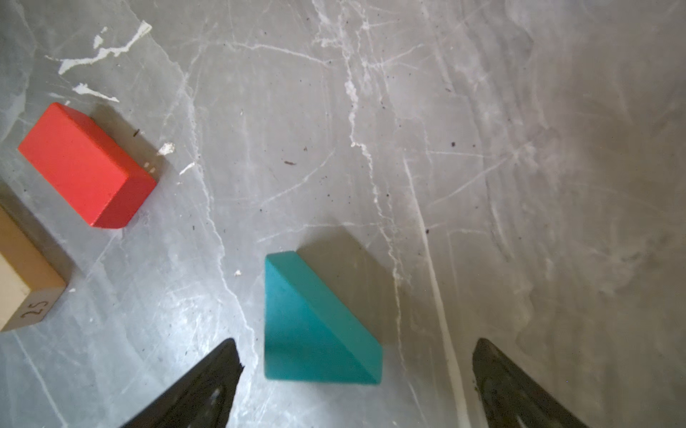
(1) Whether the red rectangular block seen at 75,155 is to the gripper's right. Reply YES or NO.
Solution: NO.
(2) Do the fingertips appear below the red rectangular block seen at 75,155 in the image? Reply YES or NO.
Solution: YES.
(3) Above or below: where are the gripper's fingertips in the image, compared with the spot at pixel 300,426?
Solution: Above.
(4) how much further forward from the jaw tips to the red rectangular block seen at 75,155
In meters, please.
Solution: 0.054 meters.
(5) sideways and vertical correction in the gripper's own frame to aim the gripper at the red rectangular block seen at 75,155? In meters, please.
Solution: Left by 0.134 meters, up by 0.059 meters.
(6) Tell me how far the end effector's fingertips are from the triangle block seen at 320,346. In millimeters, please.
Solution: 11 millimeters.
